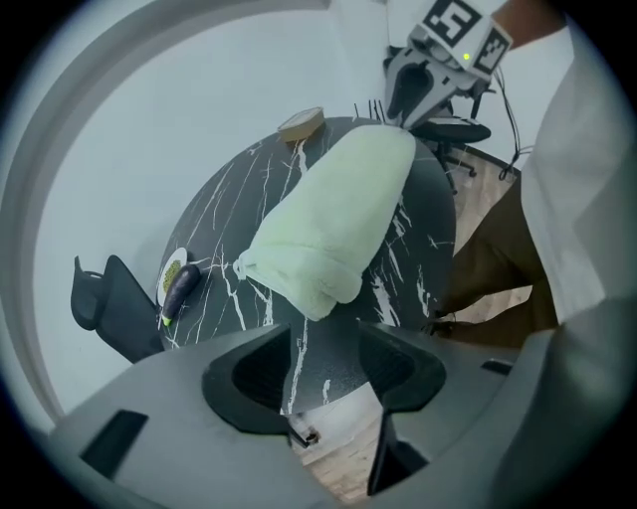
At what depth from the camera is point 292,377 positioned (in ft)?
0.426

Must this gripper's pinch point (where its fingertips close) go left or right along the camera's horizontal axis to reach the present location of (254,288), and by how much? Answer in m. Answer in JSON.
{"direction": "left", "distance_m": 0.101}

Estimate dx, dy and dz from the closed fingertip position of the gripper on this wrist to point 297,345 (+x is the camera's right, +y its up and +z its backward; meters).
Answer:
(-0.034, -0.046, -0.035)

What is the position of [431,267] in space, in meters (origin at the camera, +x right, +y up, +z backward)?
(0.115, -0.015, -0.137)

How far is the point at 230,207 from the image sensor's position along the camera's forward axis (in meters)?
0.320

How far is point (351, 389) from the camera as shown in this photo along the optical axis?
0.363ft

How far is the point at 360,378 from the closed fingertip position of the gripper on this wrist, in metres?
0.070

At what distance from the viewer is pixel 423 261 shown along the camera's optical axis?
14.2 centimetres

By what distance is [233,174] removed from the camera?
42.1 centimetres

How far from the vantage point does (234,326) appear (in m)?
0.177

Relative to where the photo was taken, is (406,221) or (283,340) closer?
(283,340)

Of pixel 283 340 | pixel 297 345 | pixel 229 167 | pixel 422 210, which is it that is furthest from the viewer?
pixel 229 167

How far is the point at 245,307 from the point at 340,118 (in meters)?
0.562

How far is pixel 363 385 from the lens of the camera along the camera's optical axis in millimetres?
110

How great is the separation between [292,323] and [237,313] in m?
0.088

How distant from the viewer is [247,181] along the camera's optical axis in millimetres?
351

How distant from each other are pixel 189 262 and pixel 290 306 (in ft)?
0.981

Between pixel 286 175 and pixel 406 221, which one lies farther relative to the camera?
pixel 286 175

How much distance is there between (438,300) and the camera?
4.77 inches

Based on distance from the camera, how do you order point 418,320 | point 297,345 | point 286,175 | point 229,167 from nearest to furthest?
point 418,320 → point 297,345 → point 286,175 → point 229,167

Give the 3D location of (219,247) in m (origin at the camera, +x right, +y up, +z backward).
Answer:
(-0.202, 0.012, -0.264)

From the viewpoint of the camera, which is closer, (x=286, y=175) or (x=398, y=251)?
(x=398, y=251)

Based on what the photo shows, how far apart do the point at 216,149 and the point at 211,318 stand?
0.741 metres

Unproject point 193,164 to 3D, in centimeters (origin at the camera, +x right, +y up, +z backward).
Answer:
(-57.6, 40.1, -49.6)

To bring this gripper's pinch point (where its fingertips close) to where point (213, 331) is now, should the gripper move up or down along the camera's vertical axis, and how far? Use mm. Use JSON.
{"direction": "down", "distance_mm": 66}

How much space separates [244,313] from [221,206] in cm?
30.3
